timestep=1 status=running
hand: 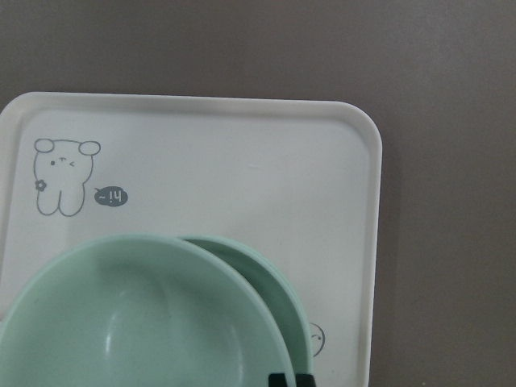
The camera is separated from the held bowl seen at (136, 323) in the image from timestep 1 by 206 mm.
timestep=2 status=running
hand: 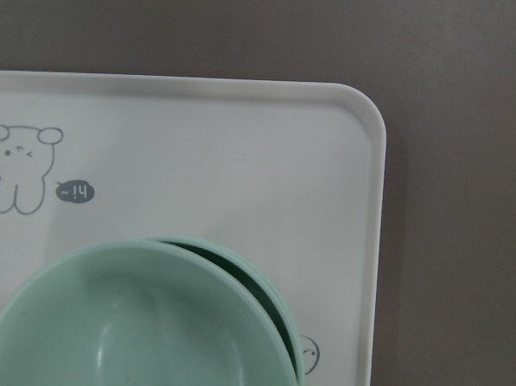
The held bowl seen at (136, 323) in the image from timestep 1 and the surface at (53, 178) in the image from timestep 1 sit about 165 mm from each other.
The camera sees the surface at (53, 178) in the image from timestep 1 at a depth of 306 mm.
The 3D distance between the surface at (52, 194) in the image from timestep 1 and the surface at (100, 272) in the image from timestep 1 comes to 142 mm.
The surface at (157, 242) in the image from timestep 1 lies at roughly 194 mm from the camera.
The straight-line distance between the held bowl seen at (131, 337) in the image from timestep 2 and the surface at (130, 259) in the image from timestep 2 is 44 mm.
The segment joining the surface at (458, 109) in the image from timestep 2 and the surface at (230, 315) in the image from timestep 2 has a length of 187 mm.
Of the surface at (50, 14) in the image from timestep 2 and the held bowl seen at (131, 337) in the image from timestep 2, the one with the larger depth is the surface at (50, 14) in the image from timestep 2.
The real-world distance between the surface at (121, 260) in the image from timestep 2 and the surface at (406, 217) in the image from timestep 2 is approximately 169 mm.
